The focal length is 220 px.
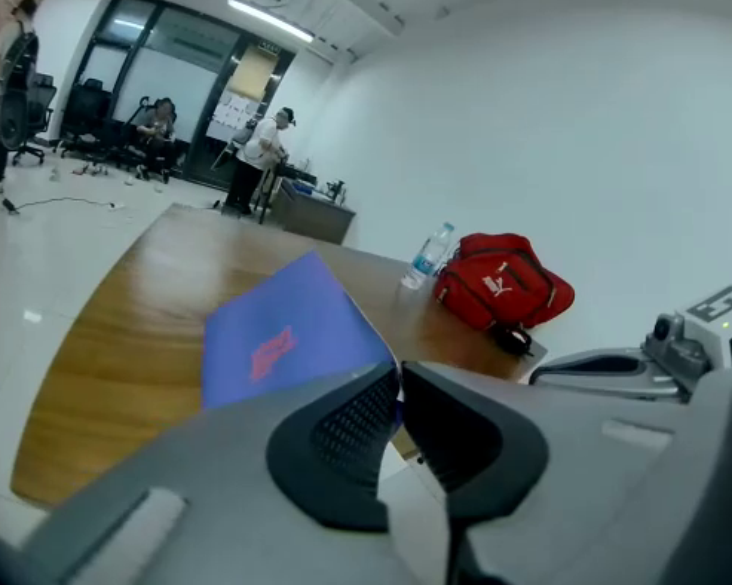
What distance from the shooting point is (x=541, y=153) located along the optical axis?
61.8 centimetres

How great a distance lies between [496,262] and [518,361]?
11.07 inches

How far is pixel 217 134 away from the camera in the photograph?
260.0cm

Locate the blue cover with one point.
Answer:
(281,334)

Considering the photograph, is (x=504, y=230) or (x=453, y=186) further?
(x=453, y=186)

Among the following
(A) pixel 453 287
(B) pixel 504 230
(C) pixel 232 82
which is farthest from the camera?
(C) pixel 232 82

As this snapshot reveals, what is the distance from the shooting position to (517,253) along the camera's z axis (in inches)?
22.22

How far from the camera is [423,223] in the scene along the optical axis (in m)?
1.096

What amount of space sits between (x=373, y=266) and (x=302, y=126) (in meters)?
3.443

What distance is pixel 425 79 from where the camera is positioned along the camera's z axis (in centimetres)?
113.0

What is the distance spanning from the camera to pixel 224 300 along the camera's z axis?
27.9cm

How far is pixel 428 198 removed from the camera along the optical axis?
42.51 inches

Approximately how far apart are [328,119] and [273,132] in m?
0.768

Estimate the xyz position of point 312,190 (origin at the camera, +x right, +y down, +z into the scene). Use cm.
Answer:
(-43.9, -79.6, 165.1)

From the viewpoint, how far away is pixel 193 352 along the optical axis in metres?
0.195

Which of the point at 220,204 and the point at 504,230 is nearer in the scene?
the point at 504,230

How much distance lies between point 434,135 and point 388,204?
1.648 ft

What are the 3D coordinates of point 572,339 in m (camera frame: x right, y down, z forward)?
(0.658, 0.178, 0.559)
